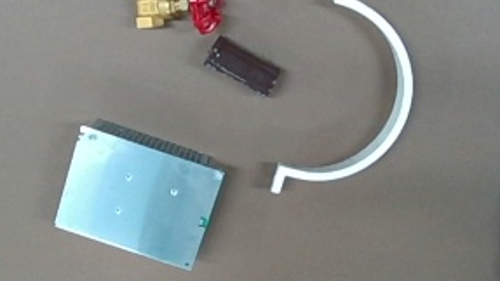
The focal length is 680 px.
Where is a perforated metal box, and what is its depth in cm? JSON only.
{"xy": [138, 192], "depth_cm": 59.1}
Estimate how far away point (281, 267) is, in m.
0.638
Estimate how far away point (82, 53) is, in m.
0.605
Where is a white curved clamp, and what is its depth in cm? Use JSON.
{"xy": [405, 79], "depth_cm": 56.8}
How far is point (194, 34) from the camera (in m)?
0.594
